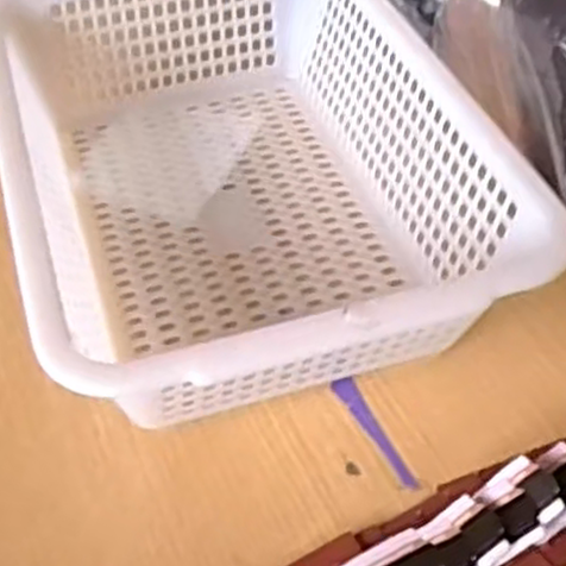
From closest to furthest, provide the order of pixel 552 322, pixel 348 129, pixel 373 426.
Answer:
pixel 373 426 → pixel 552 322 → pixel 348 129

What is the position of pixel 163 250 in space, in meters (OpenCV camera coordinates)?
(-0.077, -0.021, 0.556)

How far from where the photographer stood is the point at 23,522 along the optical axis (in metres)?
0.436

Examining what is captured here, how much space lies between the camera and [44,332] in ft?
1.247

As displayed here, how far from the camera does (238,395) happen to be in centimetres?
45.1

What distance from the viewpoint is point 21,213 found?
433mm

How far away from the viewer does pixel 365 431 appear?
478mm

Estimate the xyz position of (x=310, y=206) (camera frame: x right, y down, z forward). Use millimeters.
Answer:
(18, -52, 584)

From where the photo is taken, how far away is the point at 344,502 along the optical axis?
0.451m

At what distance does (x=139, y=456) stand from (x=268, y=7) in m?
0.355

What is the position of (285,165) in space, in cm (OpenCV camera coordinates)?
(0.2, -8.3, 60.8)

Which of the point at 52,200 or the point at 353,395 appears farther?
the point at 52,200

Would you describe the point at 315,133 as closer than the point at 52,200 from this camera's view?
No

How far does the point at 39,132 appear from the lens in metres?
0.603

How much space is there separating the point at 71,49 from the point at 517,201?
33.2 cm

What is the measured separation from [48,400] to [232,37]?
317 millimetres

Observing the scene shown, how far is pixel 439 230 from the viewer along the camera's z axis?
0.521 meters

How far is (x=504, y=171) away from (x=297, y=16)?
0.246 m

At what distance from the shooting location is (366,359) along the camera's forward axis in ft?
1.546

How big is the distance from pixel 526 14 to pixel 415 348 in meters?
0.180

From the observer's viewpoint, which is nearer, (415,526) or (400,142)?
(415,526)

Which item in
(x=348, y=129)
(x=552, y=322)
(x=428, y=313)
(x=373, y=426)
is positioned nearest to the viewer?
(x=428, y=313)

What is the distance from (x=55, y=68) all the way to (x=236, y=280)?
0.212 meters
